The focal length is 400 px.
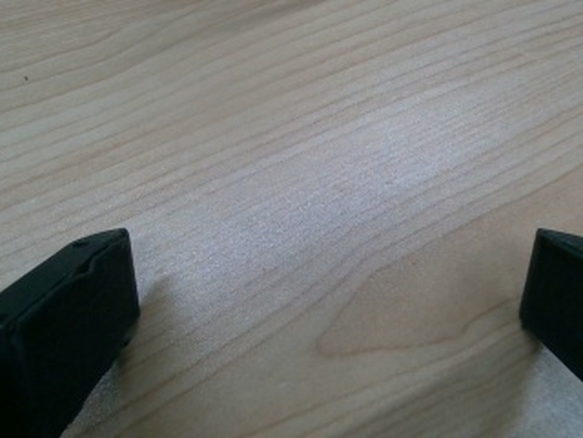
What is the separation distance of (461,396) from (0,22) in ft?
0.628

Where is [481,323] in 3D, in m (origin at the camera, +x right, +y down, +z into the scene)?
(0.046, 0.026, 0.096)

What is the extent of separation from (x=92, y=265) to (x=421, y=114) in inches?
4.07

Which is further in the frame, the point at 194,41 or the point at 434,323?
the point at 194,41

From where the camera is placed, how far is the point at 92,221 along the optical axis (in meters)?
0.108

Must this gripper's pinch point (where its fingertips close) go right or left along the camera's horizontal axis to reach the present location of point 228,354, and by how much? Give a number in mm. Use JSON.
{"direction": "left", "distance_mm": 23}

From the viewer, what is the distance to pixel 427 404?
0.088 meters

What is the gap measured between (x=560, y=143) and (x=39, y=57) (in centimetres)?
17.3

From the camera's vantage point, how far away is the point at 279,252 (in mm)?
104

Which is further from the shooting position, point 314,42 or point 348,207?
point 314,42

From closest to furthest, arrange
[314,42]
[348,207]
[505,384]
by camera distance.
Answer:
1. [505,384]
2. [348,207]
3. [314,42]

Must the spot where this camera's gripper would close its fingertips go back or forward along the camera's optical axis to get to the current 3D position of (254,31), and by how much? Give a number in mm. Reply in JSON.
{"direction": "forward", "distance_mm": 28}

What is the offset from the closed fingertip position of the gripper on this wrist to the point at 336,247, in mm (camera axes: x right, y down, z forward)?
(3, 0, -8)

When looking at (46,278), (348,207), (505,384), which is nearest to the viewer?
(46,278)

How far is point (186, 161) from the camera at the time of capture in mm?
117

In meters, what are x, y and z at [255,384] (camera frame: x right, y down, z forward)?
(-0.008, 0.038, 0.090)

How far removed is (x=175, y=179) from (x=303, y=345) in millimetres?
59

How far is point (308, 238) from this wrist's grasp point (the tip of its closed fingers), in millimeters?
9

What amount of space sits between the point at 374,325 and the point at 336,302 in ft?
0.035

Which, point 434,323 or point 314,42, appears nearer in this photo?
point 434,323

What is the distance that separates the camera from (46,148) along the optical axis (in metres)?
0.119

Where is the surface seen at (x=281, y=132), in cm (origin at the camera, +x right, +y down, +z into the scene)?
(-0.3, -2.7, 12.2)

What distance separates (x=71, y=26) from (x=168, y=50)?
0.129 feet

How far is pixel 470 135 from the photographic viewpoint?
122 millimetres

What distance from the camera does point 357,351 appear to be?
0.093m

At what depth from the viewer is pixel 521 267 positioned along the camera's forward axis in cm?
10.3

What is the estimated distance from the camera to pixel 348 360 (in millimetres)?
92
